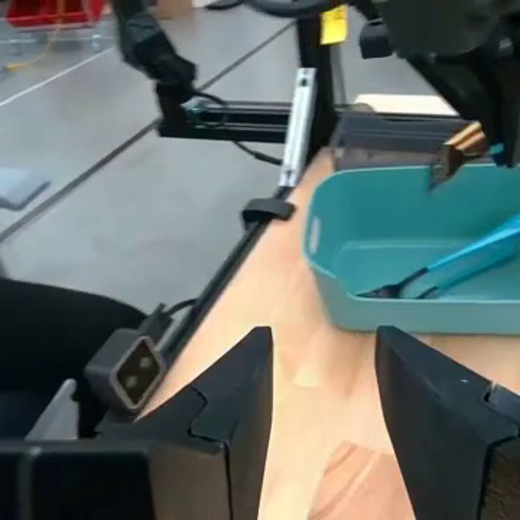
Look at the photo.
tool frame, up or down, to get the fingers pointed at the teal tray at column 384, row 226 down
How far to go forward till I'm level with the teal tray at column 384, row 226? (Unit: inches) 13.6 inches
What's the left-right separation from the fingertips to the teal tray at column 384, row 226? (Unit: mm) 85 millimeters to the right
